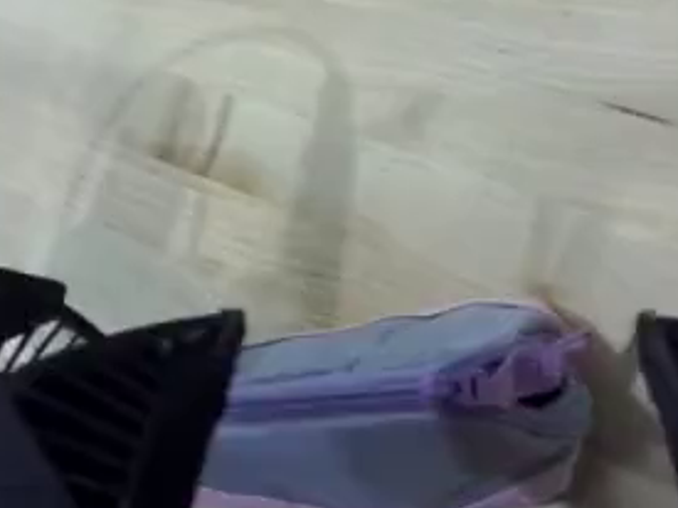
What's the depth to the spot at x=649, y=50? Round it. Around 0.36 meters
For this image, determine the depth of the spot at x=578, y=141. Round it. Around 0.38 meters
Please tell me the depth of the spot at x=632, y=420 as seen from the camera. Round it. Around 0.35 meters
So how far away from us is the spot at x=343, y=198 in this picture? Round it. Around 0.44 meters
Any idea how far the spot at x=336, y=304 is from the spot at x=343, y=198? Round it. Around 0.05 meters
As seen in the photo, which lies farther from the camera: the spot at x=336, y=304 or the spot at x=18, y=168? The spot at x=18, y=168
